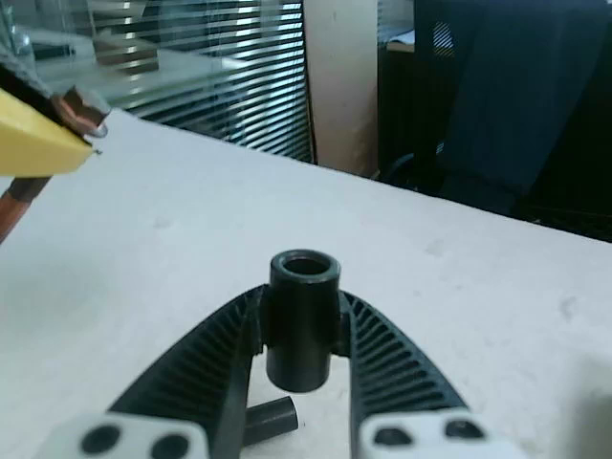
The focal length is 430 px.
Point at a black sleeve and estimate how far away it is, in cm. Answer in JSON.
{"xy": [305, 330], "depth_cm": 11.8}
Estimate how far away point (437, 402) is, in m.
0.09
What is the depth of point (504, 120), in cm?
43.9
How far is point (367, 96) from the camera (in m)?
1.33
